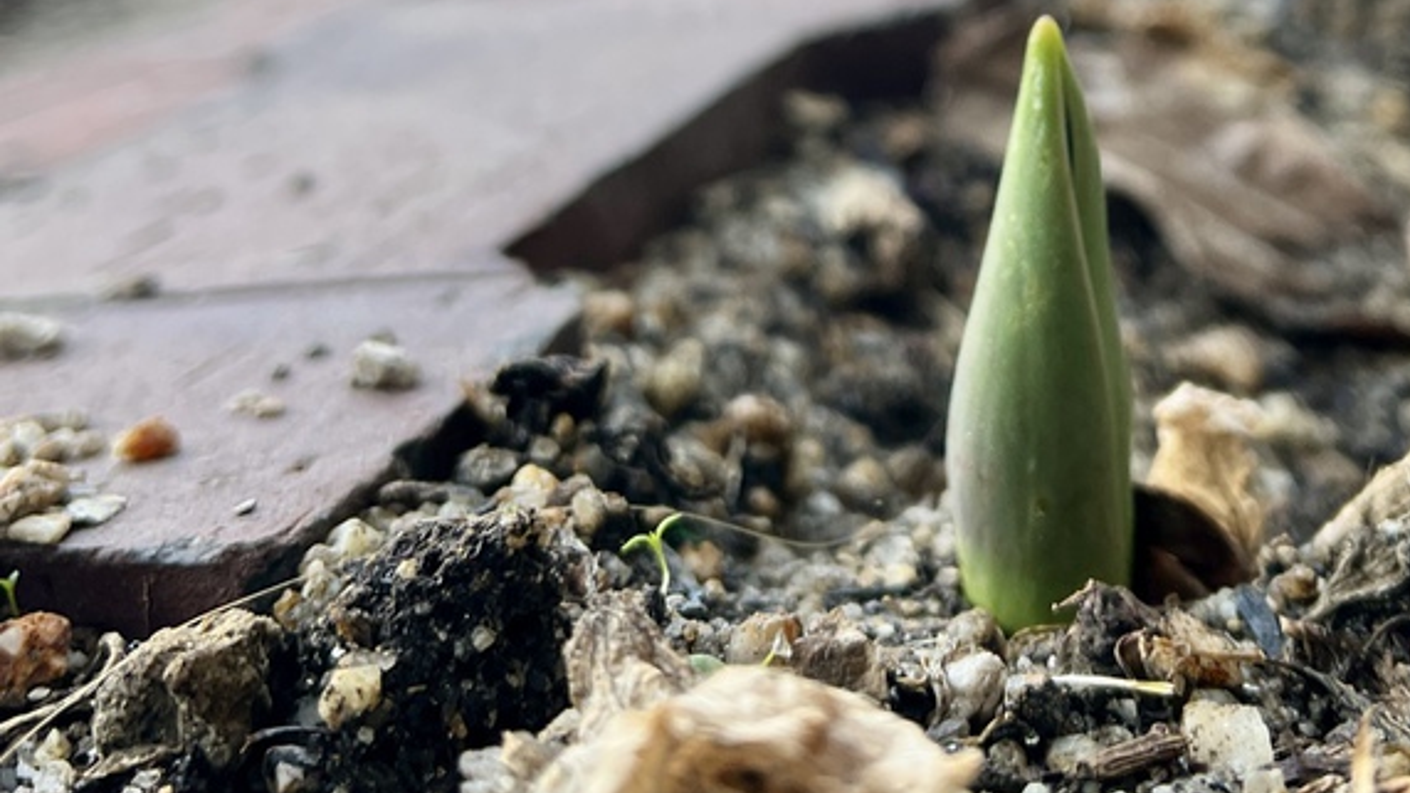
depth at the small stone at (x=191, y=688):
222 mm
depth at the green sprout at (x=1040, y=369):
230 mm
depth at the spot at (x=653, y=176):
333 mm
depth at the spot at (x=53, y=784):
220 mm
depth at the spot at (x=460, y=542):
226 mm
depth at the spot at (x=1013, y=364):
230 mm
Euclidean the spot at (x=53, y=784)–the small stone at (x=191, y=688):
11 mm
